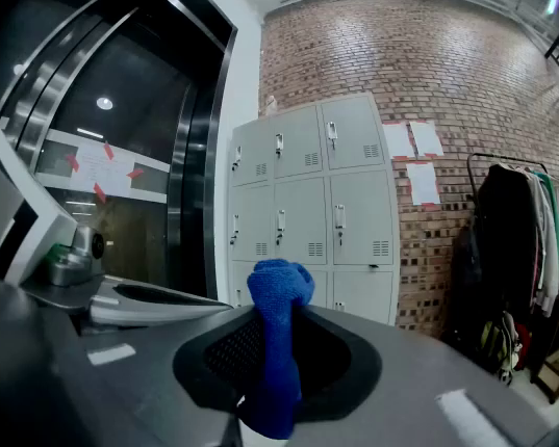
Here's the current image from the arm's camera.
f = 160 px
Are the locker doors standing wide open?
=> No, the locker doors are closed.
What depth does the camera see point 283,160 at?
=> ~83 centimeters
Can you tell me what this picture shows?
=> A gripper holds a bunched blue cloth above a dark grey surface, with pale metal lockers, a brick wall, a clothes rack and a dark glass door or window in the background.
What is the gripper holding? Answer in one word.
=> Cloth
Point 152,217 and the spot @ 276,309: which one is nearer to the camera?
=> the spot @ 276,309
